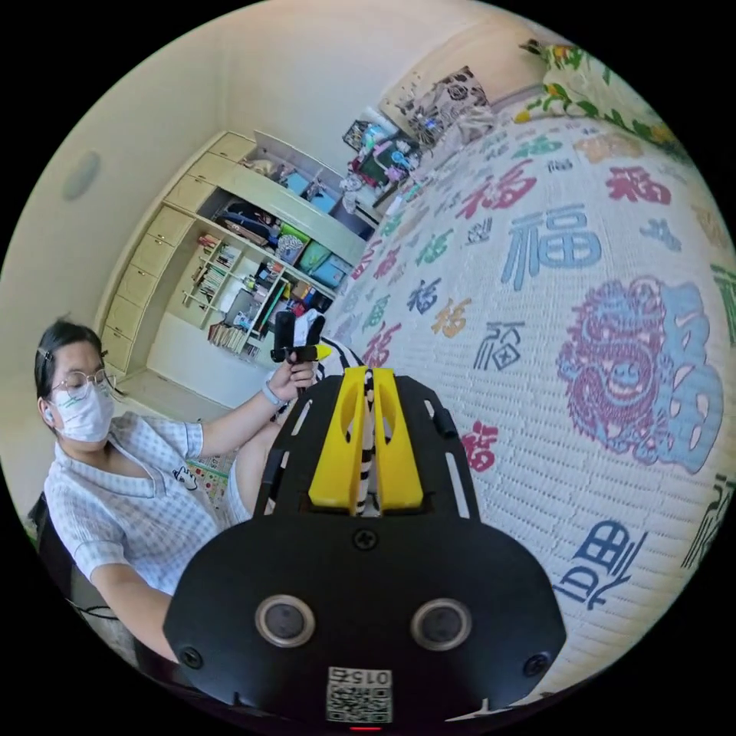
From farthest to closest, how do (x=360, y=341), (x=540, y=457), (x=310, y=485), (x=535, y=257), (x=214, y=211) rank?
(x=214, y=211) > (x=360, y=341) > (x=535, y=257) > (x=540, y=457) > (x=310, y=485)

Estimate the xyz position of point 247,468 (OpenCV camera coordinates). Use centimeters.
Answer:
(-26.6, 21.4, 41.1)

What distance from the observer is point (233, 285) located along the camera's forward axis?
210.3cm

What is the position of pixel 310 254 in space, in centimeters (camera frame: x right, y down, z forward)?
(-58.4, -124.5, 203.7)

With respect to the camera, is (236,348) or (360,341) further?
(236,348)

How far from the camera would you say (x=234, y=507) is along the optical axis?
37.4cm

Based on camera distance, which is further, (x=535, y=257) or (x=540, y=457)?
(x=535, y=257)

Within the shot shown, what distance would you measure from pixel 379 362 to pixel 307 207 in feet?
7.681

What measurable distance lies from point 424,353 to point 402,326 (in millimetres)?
86

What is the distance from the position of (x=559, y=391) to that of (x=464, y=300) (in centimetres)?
16.5

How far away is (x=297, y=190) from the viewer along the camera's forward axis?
1.827 m

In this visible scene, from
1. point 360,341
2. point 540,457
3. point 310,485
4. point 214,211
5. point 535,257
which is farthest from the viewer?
point 214,211

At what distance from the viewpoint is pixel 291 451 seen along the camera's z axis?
7.2 cm

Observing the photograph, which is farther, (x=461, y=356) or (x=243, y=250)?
(x=243, y=250)

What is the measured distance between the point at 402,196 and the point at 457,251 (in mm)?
883

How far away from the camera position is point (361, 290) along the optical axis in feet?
2.084

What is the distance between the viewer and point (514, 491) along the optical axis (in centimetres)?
12.2

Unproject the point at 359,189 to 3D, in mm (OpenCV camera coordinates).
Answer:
(-50, -1473, 1367)

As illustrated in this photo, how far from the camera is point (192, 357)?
6.892ft

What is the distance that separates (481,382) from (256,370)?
2.646 meters

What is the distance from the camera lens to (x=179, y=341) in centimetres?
198.7

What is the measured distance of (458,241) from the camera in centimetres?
30.8

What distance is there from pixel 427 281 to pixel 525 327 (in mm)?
207
